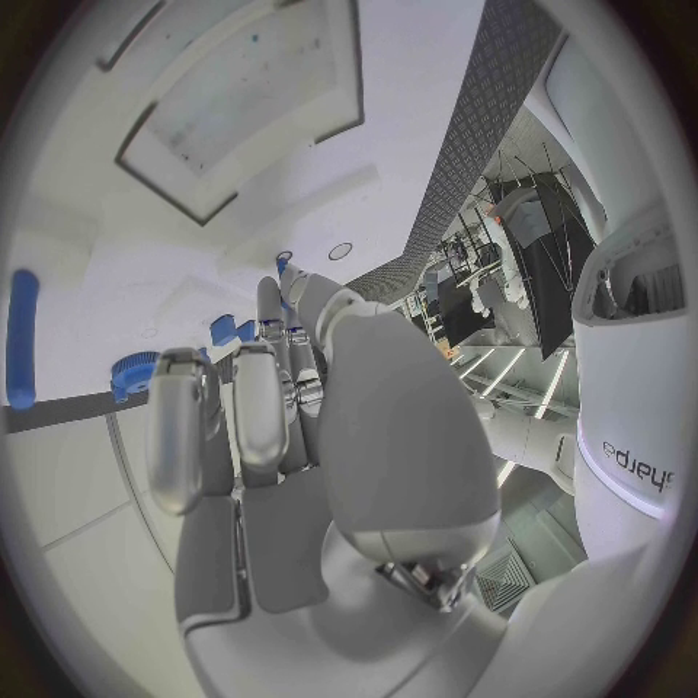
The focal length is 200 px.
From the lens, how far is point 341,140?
0.07 metres

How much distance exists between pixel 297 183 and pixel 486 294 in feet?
8.69

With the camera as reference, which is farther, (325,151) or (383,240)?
(383,240)

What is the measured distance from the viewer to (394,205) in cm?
13.8

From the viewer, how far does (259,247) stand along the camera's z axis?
111 mm

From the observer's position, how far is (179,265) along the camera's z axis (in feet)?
0.28

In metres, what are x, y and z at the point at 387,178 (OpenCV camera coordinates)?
(0.029, -0.088, 0.106)

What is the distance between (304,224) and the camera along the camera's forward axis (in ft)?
0.37

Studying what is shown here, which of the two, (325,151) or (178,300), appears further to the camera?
(178,300)

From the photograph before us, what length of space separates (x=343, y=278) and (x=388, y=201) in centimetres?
10.9

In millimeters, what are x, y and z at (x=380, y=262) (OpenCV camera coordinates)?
(49, -89, 242)

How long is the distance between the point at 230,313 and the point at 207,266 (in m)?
0.07

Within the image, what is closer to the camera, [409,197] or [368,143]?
[368,143]

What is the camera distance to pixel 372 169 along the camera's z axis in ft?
0.31

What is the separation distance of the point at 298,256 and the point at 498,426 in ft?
1.62

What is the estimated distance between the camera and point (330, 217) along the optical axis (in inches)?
4.64

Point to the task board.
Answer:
(253, 98)

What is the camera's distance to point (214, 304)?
137 mm
